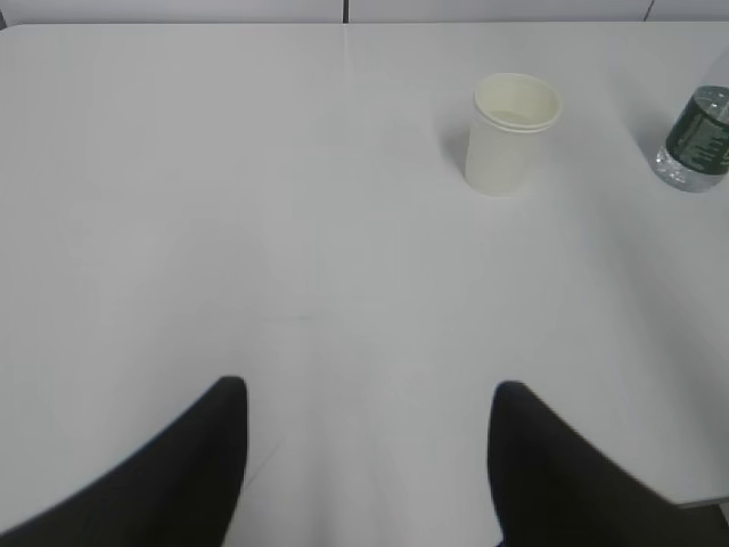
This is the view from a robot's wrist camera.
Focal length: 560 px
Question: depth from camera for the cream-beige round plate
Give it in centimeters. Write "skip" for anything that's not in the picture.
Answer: skip

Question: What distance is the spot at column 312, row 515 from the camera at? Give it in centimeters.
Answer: 32.1

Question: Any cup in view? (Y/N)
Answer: Y

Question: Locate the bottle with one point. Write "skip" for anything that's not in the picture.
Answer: column 696, row 144

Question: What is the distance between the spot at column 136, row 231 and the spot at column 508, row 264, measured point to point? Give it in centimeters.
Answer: 29.9

